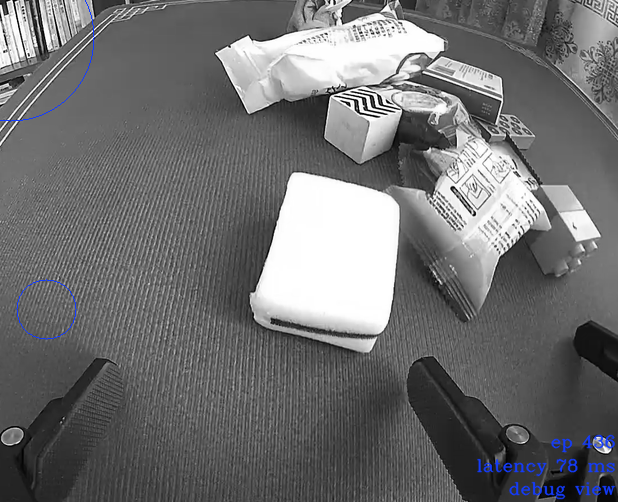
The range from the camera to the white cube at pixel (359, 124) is seventeen centimetres.
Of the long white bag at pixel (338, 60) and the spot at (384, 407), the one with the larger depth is the long white bag at pixel (338, 60).
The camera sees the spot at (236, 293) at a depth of fourteen centimetres.
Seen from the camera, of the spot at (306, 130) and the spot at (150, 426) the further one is the spot at (306, 130).
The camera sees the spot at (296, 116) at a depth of twenty-one centimetres.
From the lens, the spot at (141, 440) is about ten centimetres away.
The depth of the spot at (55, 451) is six centimetres.
